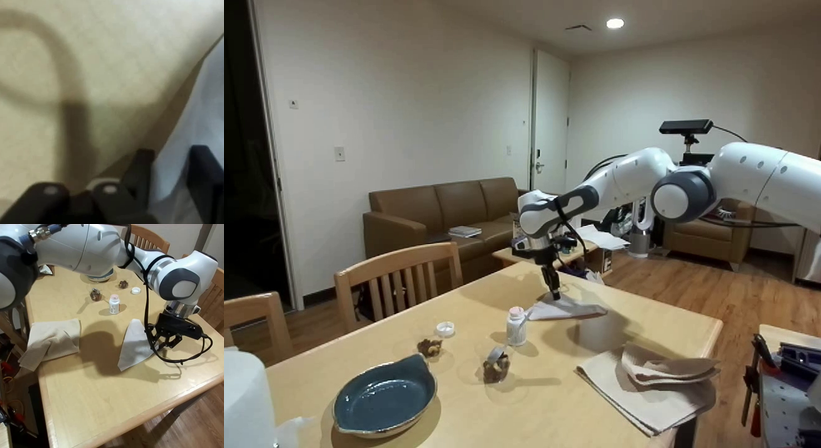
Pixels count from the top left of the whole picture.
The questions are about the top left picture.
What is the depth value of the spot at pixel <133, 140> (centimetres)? approx. 17.1 cm
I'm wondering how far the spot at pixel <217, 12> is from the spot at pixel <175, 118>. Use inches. approx. 2.0 in
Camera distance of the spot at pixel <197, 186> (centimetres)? approx. 15.9 cm
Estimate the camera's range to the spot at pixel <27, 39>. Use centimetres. approx. 16.0 cm
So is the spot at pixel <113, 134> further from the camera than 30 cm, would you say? no
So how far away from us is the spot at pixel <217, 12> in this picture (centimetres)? approx. 17.8 cm
